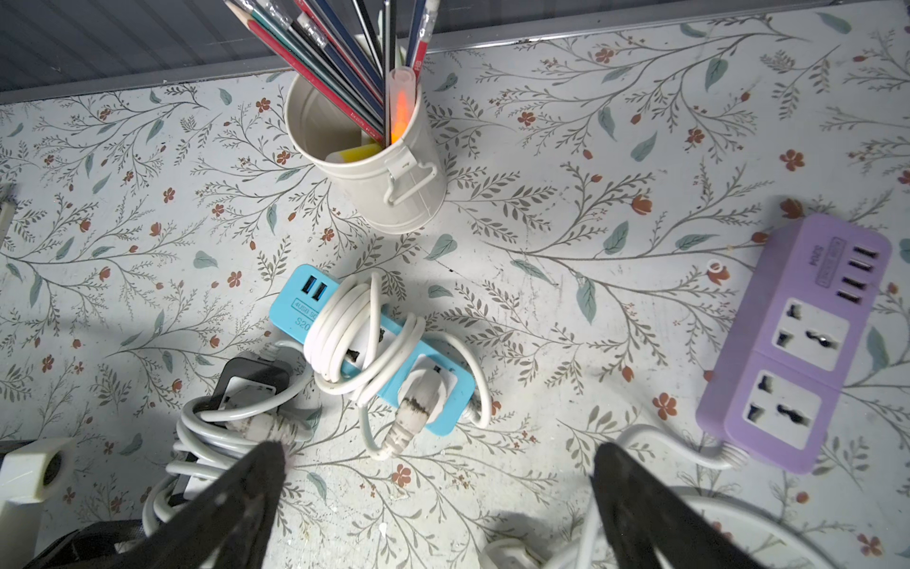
[request] Identify the one nearer the gripper fingertips: the cup seen at x=385, y=183 or the purple strip seen at x=787, y=345.
[reply] the cup
[request] Which way must you shift to be aligned with the blue strip seen at x=296, y=315: left or right?
[reply] left
[request] remaining TCP advance to the blue strip seen at x=296, y=315?
[reply] approx. 135 mm
